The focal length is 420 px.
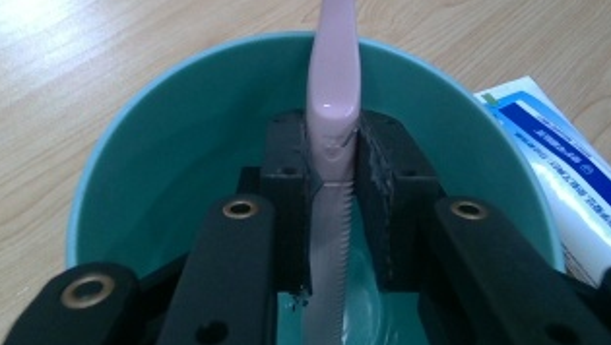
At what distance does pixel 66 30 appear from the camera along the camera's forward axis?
222mm

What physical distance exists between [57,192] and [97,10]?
112mm

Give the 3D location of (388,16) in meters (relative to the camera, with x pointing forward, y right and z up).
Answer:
(0.246, 0.049, 0.093)

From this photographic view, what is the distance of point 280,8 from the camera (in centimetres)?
24.2

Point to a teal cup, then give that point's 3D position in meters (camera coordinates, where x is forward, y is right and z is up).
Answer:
(185,144), at (0.106, -0.030, 0.007)

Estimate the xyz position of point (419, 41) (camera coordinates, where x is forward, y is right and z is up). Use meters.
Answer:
(0.238, 0.065, 0.075)

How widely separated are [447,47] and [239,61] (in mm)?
175

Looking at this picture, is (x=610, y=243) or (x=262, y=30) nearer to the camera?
(x=610, y=243)

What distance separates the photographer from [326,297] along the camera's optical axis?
106 mm

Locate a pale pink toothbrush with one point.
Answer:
(334, 86)

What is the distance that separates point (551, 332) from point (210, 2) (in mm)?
237

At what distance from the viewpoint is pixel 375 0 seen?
0.823 feet

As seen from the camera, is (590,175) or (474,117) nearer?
(474,117)

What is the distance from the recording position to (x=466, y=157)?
10.2 centimetres

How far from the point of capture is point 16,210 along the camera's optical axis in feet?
0.572

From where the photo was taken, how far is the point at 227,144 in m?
0.114

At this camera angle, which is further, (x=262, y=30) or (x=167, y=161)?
(x=262, y=30)

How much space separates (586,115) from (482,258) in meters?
0.207

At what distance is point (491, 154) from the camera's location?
0.313ft
